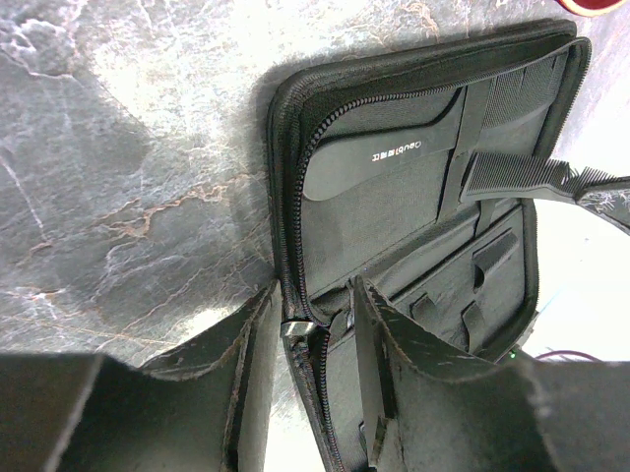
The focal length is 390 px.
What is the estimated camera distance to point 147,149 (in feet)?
0.313

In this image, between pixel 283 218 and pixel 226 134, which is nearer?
pixel 226 134

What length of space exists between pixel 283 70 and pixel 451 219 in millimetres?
141

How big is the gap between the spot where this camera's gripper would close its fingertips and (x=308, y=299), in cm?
0.9

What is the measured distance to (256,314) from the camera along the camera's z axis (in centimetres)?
10.3

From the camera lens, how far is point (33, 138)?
0.259 ft

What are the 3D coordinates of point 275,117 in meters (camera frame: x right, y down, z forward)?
(-0.013, -0.035, 0.112)

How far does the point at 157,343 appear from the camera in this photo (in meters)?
0.124

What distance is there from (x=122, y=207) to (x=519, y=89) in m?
0.196

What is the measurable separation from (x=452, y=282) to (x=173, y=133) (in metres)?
0.189

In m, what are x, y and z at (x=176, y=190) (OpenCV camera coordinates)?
(-0.040, -0.013, 0.106)

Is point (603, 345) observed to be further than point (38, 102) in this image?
Yes

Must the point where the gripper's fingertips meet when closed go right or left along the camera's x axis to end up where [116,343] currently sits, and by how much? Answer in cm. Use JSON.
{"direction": "left", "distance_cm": 5.9}

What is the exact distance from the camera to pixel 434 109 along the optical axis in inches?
6.17

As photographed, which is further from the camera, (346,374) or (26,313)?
(346,374)

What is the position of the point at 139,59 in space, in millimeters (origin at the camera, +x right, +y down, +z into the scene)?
(-41, -40, 86)

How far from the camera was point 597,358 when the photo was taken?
758 millimetres

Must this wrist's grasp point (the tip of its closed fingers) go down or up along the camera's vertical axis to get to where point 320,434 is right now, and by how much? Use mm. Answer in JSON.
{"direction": "down", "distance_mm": 76}

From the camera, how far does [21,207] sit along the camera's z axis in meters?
0.083

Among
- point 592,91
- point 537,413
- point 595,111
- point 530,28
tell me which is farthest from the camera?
point 595,111

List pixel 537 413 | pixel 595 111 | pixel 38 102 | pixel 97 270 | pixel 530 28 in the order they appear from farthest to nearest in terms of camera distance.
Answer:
pixel 595 111, pixel 530 28, pixel 97 270, pixel 38 102, pixel 537 413

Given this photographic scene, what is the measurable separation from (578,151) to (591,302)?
0.492 metres

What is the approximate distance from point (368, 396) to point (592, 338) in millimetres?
855

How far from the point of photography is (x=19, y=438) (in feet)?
0.097

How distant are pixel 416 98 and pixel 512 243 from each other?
0.581 feet

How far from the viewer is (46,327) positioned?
0.321 feet

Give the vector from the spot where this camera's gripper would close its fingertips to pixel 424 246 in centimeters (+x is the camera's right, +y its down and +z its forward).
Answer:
(5.6, -1.4, 5.2)
